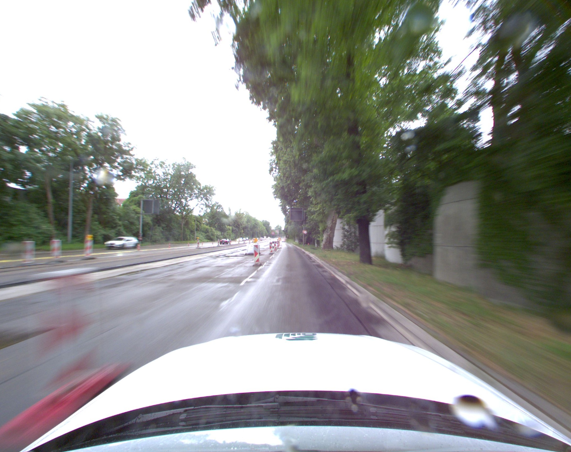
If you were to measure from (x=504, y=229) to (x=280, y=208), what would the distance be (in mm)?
48789

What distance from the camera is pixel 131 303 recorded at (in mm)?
2783

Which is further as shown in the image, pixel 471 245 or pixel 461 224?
pixel 461 224

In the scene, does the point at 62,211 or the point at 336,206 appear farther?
the point at 62,211

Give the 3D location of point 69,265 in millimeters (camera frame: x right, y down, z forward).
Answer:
(-11359, 2075, 13436)

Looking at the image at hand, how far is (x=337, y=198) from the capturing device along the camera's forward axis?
488 inches

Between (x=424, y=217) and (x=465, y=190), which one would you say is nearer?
(x=465, y=190)

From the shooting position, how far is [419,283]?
7755mm

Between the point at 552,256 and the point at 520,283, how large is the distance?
0.92 meters

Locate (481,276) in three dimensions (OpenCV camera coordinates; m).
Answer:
(5.44, 1.38, 6.76)

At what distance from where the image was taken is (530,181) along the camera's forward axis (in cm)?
448

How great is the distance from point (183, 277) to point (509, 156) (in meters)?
10.8

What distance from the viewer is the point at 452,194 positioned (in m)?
8.60

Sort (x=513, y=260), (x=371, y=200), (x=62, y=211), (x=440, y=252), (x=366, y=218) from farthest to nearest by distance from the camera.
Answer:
(x=62, y=211)
(x=366, y=218)
(x=371, y=200)
(x=440, y=252)
(x=513, y=260)

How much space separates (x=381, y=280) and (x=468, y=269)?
289cm

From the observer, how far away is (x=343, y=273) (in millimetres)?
9674

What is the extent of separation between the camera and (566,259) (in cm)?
571

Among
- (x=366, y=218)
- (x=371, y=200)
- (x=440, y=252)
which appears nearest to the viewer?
(x=440, y=252)

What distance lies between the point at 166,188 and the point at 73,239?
2466 cm

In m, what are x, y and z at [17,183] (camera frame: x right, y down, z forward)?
(-27.99, -4.33, 27.24)

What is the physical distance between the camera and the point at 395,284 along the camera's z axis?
6950 mm

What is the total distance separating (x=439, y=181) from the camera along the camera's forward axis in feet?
30.2

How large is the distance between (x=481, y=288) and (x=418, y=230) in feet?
20.7
